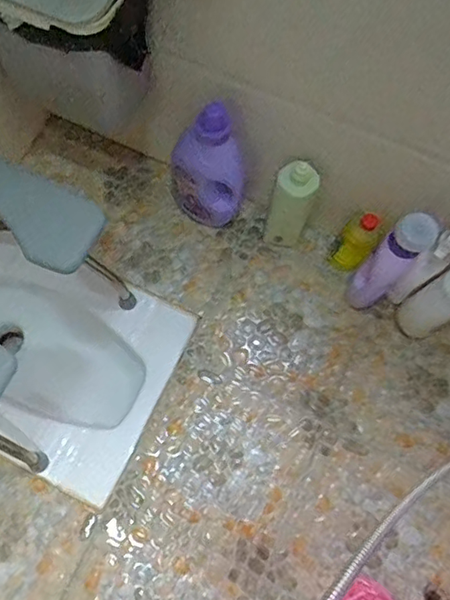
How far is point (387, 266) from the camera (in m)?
0.926
